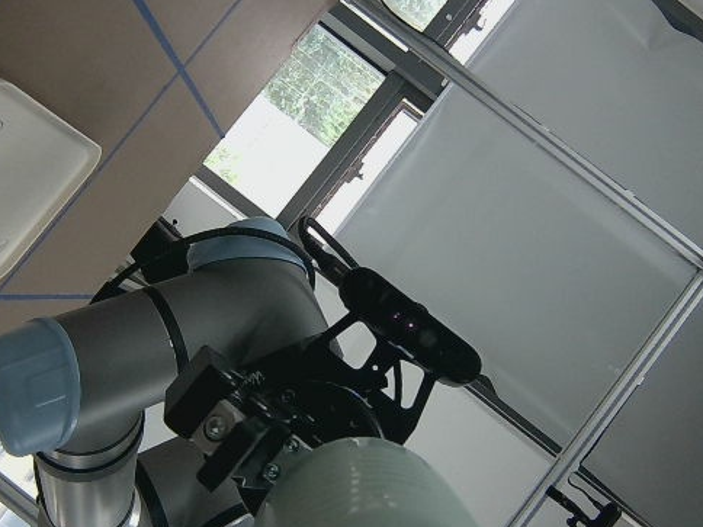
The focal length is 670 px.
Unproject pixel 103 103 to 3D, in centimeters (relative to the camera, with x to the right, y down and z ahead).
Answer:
(-29.2, -18.9, 78.7)

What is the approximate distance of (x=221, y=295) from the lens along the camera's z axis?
44.5 cm

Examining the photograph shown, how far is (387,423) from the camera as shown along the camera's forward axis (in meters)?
0.36

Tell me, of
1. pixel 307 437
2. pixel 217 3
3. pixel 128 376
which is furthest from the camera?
pixel 217 3

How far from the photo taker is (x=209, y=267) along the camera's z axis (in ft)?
1.55

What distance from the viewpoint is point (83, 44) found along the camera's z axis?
2.185ft

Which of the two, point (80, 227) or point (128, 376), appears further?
point (80, 227)

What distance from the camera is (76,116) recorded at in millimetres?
754

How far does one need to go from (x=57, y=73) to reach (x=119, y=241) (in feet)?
1.84

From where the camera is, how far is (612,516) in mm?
1255

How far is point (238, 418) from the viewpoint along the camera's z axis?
23.6 cm

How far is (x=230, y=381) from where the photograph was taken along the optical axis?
24.9 centimetres

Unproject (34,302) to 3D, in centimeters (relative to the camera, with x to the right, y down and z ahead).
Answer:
(-49.0, 6.1, 103.0)

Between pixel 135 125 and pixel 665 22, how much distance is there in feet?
8.20

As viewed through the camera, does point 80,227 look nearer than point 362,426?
No

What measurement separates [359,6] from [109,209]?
0.64m

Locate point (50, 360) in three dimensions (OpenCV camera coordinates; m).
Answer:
(-0.173, 0.056, 0.384)

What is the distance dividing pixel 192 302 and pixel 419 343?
164mm

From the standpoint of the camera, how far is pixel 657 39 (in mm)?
2710

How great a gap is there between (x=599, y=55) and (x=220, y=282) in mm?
2626

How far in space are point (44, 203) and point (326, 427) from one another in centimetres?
64.2

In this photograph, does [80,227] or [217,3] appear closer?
[217,3]

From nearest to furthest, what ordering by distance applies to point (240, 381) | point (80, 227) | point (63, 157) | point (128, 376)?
point (240, 381), point (128, 376), point (63, 157), point (80, 227)
